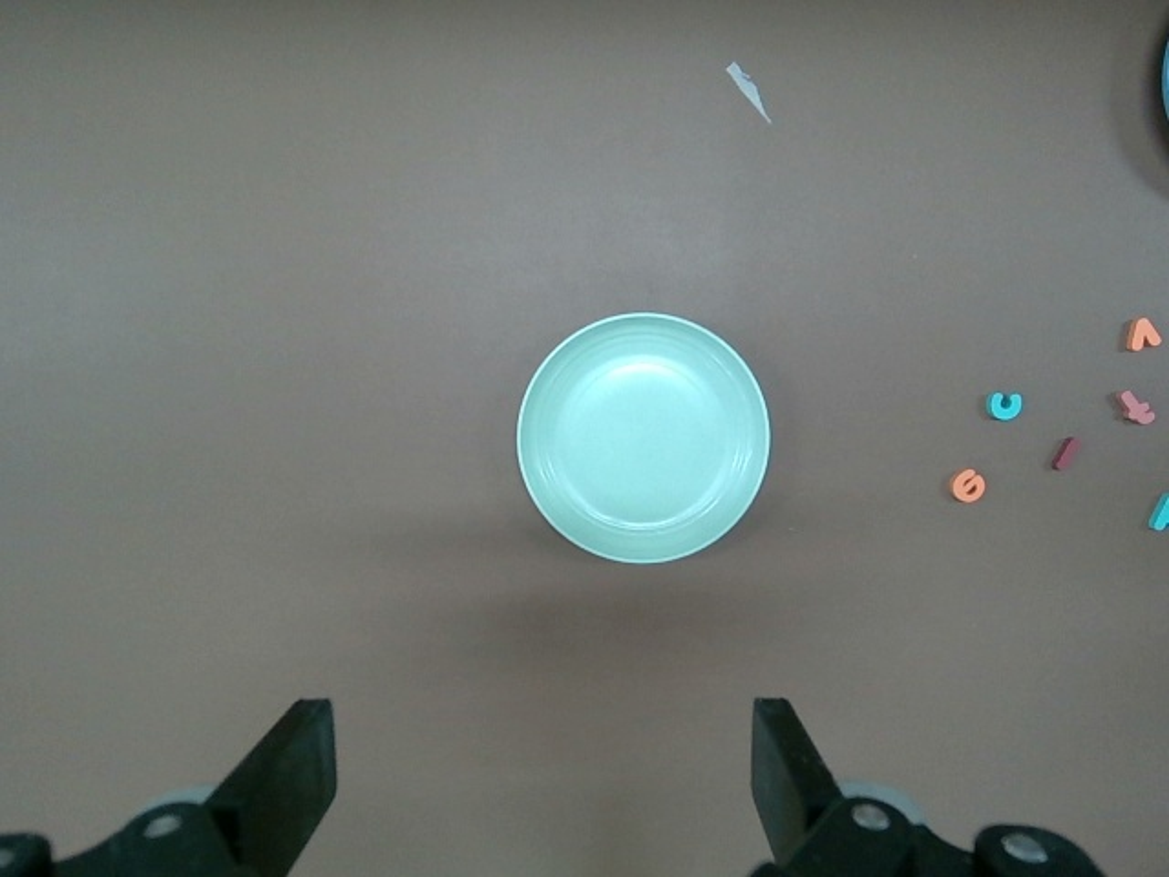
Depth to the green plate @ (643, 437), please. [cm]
57cm.
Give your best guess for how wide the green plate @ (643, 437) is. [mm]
Maybe 196mm.
